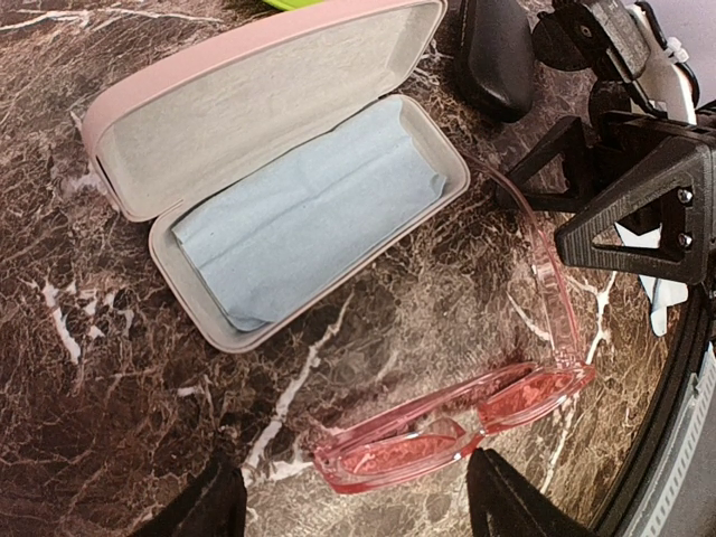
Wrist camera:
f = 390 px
1. on the wrist cam picture how far up or down is the pink case located at (x=157, y=241) from where the fingers aim
(in cm) Reply in plain English.
The pink case located at (x=157, y=241) is 3.9 cm up.
2. The gripper tips — how far from the black oval case located at (x=492, y=56)? (in cm) Reply in plain English.
The fingertips are 25.2 cm from the black oval case located at (x=492, y=56).
3. Is the light blue cloth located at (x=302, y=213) leftward or rightward of the gripper? Reply in plain English.
I'm going with left.
4. Do we move right or left to line up with the pink case located at (x=157, y=241)? Reply in plain English.
Hmm, left.
5. Which way, up or down in the wrist camera picture, should the jaws move so they point straight at the light blue cloth? Reply in plain English.
Needs to go up.
